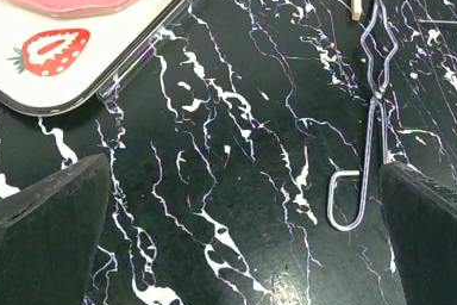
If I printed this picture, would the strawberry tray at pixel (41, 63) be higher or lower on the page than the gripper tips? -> Higher
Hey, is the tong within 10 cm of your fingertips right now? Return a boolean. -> False
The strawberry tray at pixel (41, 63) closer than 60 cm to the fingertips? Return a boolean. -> True
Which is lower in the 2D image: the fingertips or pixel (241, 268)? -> Pixel (241, 268)
